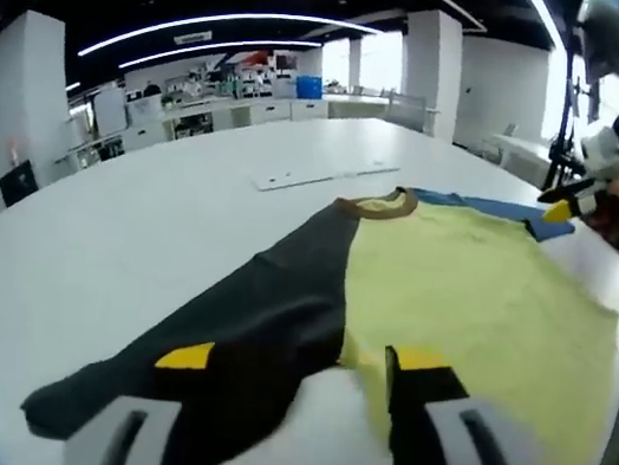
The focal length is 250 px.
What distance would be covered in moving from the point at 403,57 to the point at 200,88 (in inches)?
170.89

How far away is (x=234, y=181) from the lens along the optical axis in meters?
0.412

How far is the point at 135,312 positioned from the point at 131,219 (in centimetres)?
20.6

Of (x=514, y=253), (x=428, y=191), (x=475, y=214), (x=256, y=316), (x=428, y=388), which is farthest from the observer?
(x=428, y=191)

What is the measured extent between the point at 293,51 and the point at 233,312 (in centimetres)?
671.3

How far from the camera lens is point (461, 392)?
0.200 ft

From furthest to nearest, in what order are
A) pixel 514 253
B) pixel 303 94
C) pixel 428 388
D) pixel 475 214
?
pixel 303 94
pixel 475 214
pixel 514 253
pixel 428 388

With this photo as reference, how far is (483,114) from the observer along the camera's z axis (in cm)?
325.2

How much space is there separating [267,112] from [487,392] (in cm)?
234.1

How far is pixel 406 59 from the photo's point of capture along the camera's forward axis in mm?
3418

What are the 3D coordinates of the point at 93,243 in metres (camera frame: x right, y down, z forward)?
(-0.315, 0.011, 0.264)

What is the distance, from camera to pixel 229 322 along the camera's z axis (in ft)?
0.559

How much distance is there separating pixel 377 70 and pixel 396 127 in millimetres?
4758

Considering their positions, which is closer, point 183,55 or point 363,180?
point 363,180

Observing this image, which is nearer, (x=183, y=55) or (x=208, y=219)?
(x=208, y=219)

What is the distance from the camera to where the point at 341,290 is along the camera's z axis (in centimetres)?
20.3

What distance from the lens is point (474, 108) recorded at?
11.108 feet

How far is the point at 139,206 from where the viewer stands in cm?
35.1

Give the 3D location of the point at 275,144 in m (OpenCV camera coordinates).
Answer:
(-0.085, -0.227, 0.615)

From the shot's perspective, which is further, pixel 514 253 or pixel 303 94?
pixel 303 94

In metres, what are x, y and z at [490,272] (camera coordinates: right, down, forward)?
(0.202, 0.041, 0.221)

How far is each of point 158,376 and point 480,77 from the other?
202.36 inches

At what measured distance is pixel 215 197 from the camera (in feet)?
1.192
